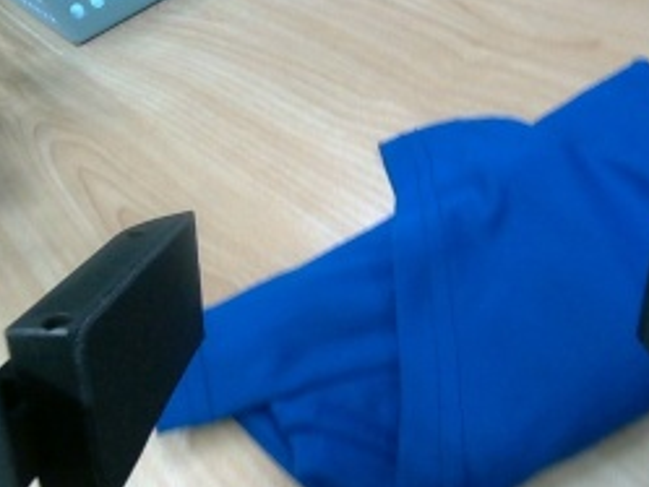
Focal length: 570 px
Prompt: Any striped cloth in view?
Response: no

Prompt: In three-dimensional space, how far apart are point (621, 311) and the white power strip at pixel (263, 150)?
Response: not in this picture

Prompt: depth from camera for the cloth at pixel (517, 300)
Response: 178 mm

